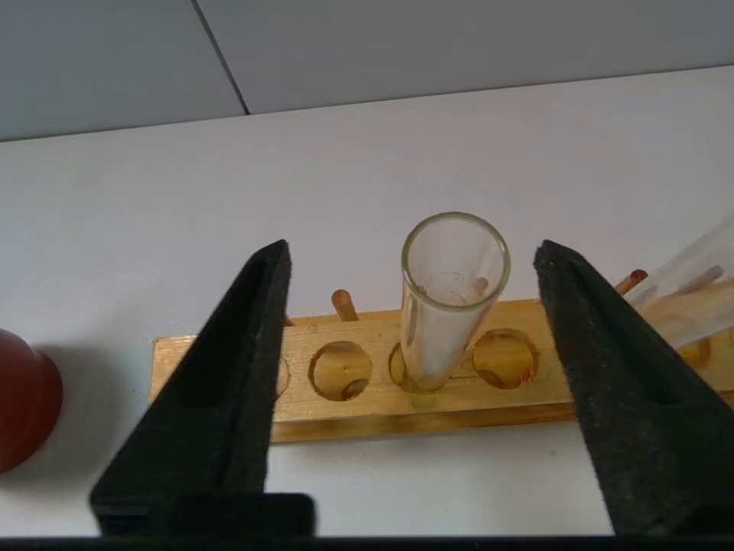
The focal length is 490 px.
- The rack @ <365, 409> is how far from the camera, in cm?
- 17.7 centimetres
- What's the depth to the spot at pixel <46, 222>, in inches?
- 13.1 inches
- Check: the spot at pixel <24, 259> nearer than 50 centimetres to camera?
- Yep
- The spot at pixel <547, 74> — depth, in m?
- 0.327 metres
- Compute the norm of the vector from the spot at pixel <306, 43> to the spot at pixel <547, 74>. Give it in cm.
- 16.1 centimetres
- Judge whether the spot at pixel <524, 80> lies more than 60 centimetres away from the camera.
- Nope
